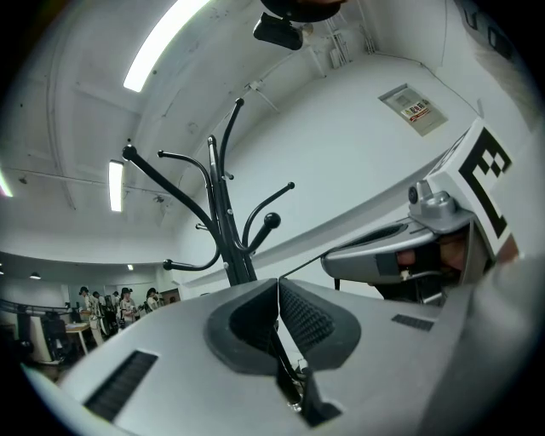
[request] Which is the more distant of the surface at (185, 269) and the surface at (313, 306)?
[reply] the surface at (185, 269)
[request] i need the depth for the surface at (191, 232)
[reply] 233.1 centimetres
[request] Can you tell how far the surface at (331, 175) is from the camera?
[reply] 98.2 centimetres
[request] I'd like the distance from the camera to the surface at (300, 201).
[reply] 111.9 centimetres
